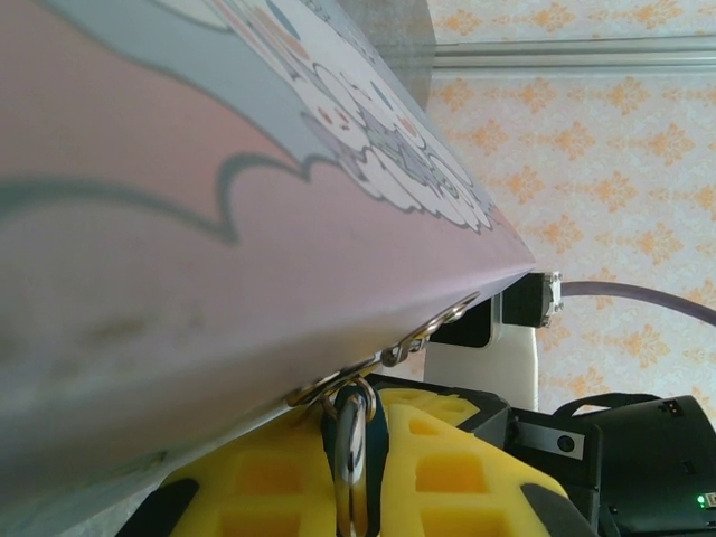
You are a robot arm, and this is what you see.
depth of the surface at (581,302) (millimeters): 629
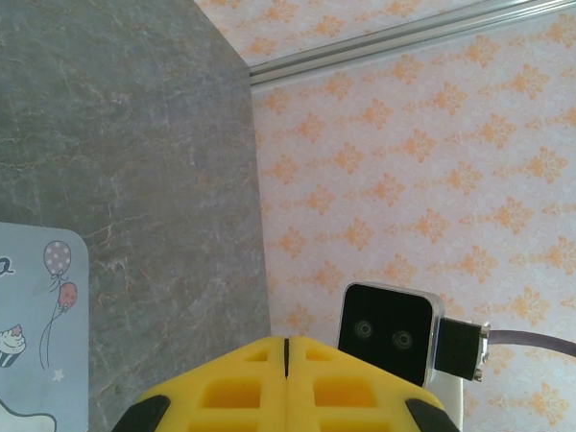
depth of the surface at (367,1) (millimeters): 600
